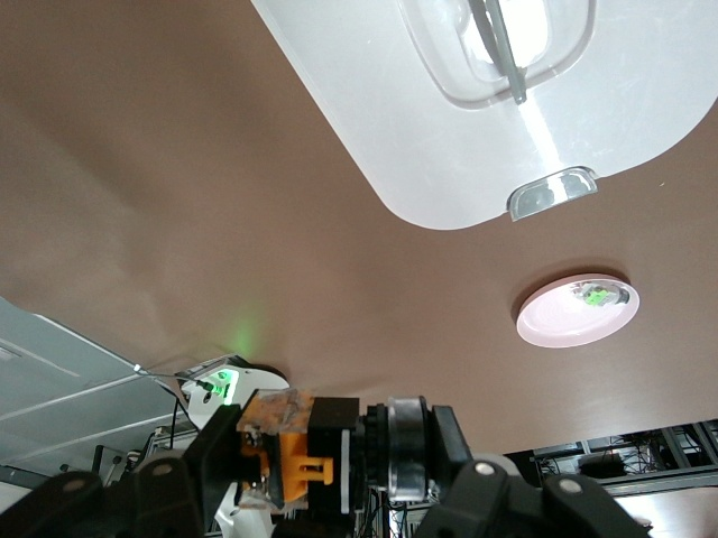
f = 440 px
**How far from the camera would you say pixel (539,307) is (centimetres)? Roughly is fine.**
around 68cm

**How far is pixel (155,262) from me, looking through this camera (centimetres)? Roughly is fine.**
around 61cm

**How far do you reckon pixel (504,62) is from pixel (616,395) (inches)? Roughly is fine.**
around 37in

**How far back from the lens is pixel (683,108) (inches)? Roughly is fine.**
around 11in

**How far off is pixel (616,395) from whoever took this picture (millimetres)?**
around 946mm

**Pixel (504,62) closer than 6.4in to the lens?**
no

